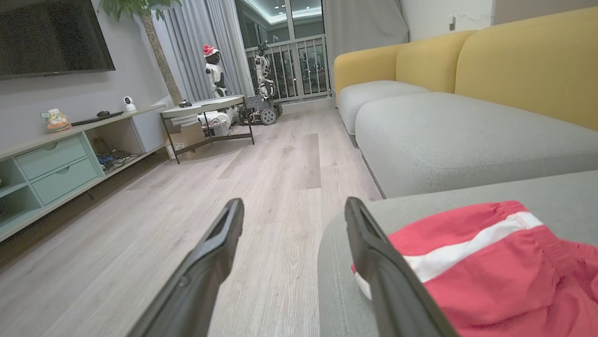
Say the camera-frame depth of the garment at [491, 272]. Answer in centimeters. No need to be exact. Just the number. 24
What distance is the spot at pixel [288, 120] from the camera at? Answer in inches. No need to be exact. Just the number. 127
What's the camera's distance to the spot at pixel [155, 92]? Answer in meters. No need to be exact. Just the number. 2.79
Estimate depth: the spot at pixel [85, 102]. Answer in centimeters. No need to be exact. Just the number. 196
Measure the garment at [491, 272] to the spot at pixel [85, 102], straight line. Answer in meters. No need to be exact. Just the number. 2.63
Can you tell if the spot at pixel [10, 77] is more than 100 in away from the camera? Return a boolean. False
